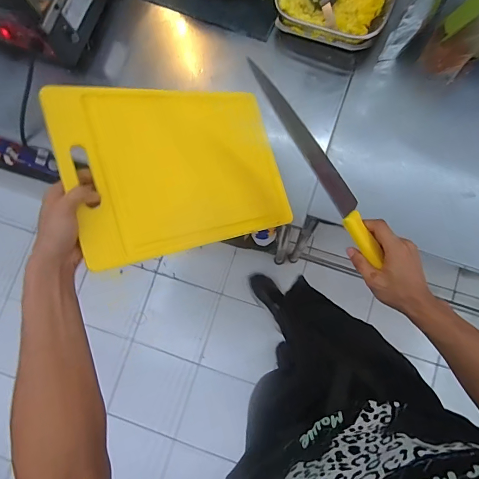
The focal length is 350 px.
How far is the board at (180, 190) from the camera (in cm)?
53.3
